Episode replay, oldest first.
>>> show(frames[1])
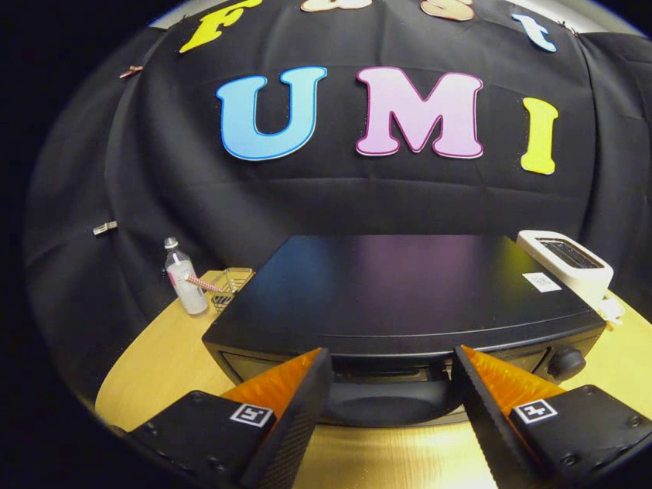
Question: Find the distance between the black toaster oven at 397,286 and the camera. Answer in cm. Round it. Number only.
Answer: 20

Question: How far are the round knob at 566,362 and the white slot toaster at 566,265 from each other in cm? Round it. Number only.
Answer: 22

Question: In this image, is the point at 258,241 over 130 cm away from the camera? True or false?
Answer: false

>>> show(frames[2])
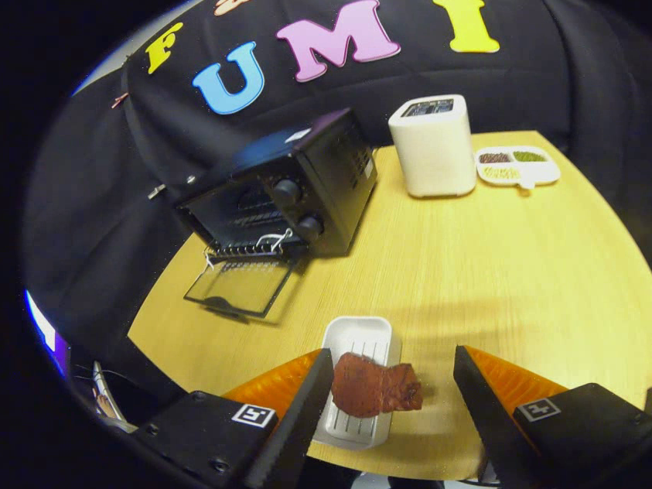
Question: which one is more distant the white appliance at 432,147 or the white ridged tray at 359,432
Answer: white appliance

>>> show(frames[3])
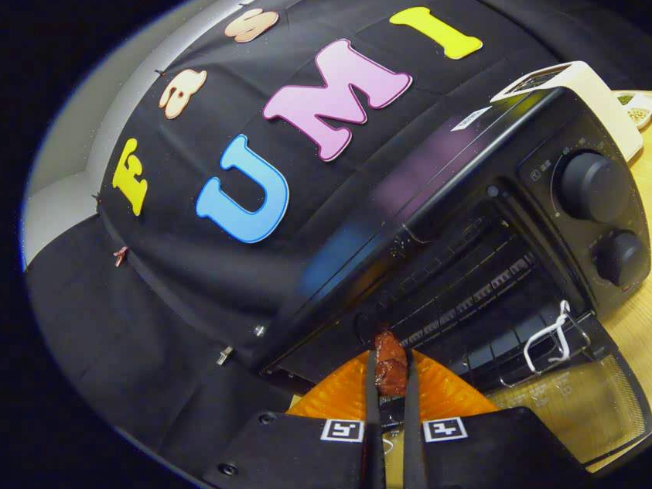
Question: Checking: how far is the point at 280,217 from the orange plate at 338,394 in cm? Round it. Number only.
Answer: 69

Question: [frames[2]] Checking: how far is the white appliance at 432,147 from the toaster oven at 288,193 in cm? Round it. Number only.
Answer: 22

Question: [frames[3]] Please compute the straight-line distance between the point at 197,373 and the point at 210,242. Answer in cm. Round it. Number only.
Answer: 54

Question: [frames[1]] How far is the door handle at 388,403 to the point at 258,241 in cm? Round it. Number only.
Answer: 66

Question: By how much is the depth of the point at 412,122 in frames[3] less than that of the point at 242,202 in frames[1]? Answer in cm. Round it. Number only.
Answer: 13

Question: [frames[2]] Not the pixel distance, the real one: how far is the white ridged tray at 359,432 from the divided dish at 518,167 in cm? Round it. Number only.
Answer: 51

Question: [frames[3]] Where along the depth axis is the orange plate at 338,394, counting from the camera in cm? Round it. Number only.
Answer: 9

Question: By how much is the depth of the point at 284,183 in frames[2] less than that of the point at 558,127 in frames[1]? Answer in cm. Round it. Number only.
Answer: 19

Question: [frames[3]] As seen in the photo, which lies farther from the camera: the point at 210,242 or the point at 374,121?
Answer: point at 210,242

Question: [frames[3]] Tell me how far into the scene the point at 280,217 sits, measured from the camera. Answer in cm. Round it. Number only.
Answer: 75

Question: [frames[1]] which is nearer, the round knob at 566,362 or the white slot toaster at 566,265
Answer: round knob

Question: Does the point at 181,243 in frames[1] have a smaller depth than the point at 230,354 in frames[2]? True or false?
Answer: false

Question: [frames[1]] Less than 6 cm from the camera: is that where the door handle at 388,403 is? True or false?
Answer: false

